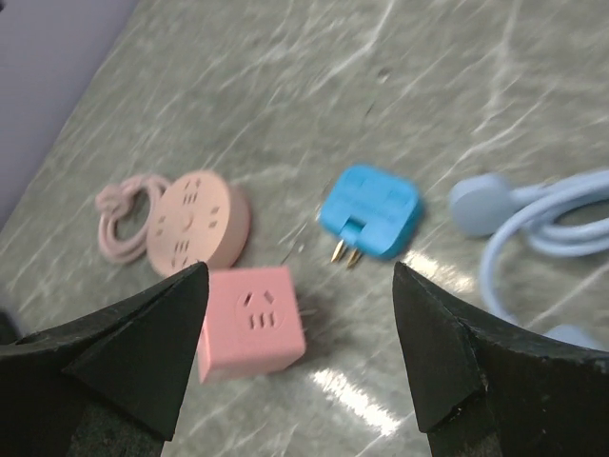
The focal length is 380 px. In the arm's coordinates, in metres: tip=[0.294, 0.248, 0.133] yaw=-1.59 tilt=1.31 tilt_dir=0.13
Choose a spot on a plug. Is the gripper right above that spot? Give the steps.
Plug: pixel (373, 208)
Spot straight below the gripper: (395, 316)
Offset right in the picture ≈ -0.004 m
Offset up in the picture ≈ 0.072 m
Picture right, in the arm's axes = (cos(yaw), sin(yaw)) = (cos(-1.59), sin(-1.59)) = (-0.019, -1.000)
Picture up, in the arm's axes = (-sin(yaw), cos(yaw)) = (1.000, -0.019)
Move = offset right × picture right + offset up × picture up = -0.004 × (-0.019, -1.000) + 0.072 × (1.000, -0.019) = (0.072, 0.003) m
Target = tip + move = (0.294, 0.248) + (0.072, 0.003) = (0.366, 0.251) m
Distance to move = √(0.072² + 0.003²) = 0.072 m
Lined up (within 0.02 m)? 0.072 ≥ 0.02, so no
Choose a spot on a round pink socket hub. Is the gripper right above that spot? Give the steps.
Round pink socket hub: pixel (200, 219)
Spot straight below the gripper: (395, 316)
Offset right in the picture ≈ -0.155 m
Offset up in the picture ≈ 0.090 m
Picture right, in the arm's axes = (cos(yaw), sin(yaw)) = (cos(-1.59), sin(-1.59)) = (-0.019, -1.000)
Picture up, in the arm's axes = (-sin(yaw), cos(yaw)) = (1.000, -0.019)
Move = offset right × picture right + offset up × picture up = -0.155 × (-0.019, -1.000) + 0.090 × (1.000, -0.019) = (0.093, 0.153) m
Target = tip + move = (0.294, 0.248) + (0.093, 0.153) = (0.387, 0.401) m
Distance to move = √(0.093² + 0.153²) = 0.179 m
Lined up (within 0.02 m)? 0.179 ≥ 0.02, so no
